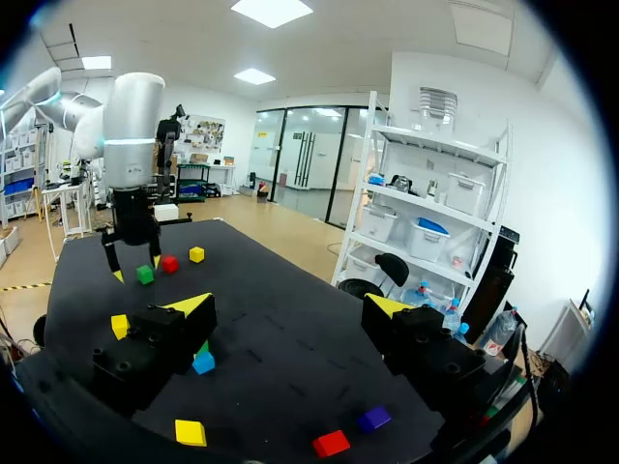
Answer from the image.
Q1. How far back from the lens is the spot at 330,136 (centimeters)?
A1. about 348 centimeters

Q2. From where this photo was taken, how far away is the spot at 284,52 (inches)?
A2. about 89 inches

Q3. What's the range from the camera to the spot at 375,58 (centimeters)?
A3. about 191 centimeters

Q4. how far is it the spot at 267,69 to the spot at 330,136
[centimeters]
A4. about 174 centimeters

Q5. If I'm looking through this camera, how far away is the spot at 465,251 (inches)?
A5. about 51 inches

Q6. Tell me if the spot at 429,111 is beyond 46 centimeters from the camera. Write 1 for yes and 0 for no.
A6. 1

